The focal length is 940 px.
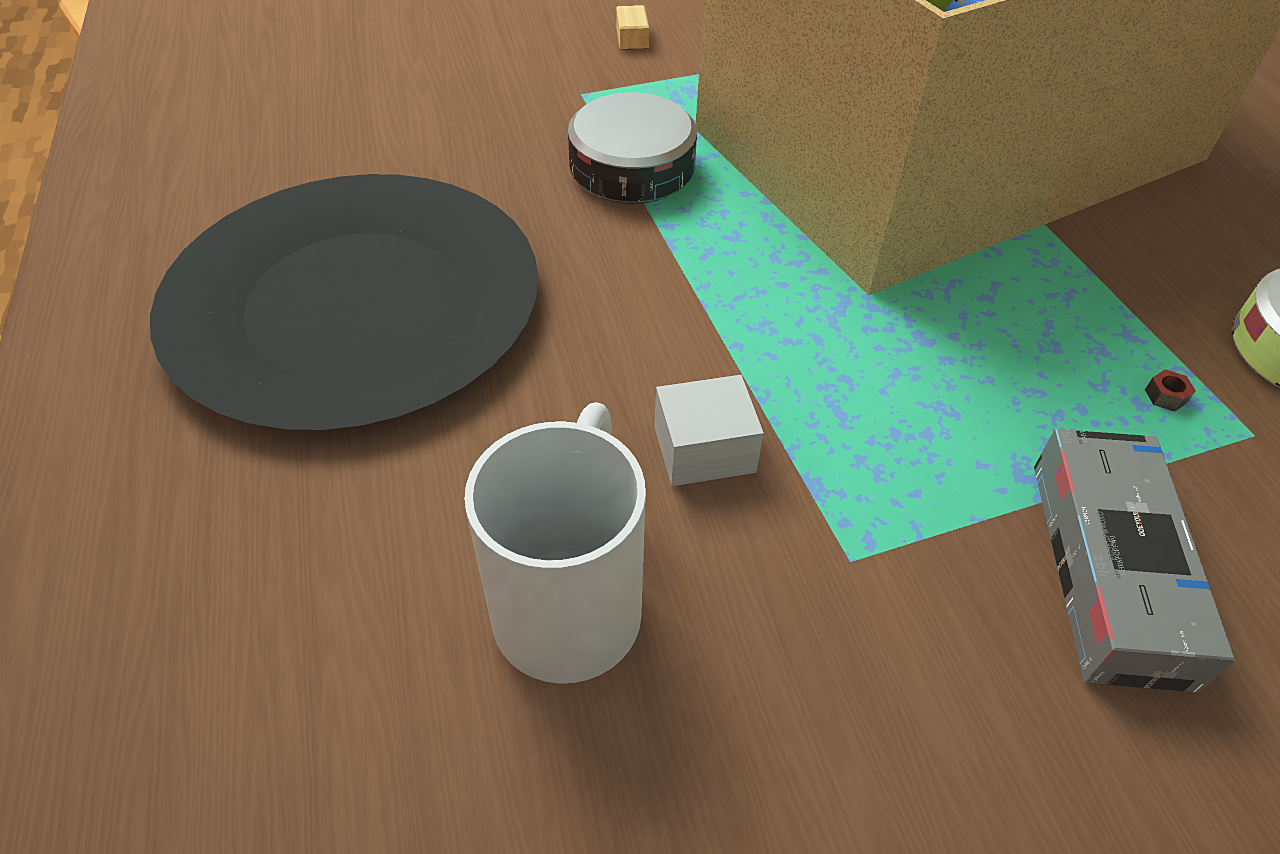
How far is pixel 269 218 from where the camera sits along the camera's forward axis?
580 mm

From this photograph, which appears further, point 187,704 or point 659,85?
point 659,85

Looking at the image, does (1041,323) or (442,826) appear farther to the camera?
(1041,323)

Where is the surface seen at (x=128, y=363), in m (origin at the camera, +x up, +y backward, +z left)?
(0.035, -0.516, 0.282)

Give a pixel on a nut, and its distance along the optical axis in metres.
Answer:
(1170, 390), 0.515 metres

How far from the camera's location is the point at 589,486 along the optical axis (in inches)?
15.60

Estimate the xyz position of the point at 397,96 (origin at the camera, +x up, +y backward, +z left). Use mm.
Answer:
(245, -695, 180)

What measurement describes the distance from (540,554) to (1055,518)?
0.245 m

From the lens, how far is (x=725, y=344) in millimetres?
533

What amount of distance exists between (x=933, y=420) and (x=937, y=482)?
4.2cm

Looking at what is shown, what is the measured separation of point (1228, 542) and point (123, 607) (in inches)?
20.36

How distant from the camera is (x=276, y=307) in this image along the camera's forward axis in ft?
1.775

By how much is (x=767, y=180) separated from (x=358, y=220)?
0.864ft

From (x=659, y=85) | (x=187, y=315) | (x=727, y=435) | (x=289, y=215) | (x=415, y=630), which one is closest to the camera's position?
(x=415, y=630)

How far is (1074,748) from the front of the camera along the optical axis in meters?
0.385

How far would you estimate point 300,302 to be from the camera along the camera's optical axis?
54.4 centimetres

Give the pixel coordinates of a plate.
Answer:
(343, 302)

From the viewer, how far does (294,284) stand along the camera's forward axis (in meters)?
0.554

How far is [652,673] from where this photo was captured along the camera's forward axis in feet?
1.324
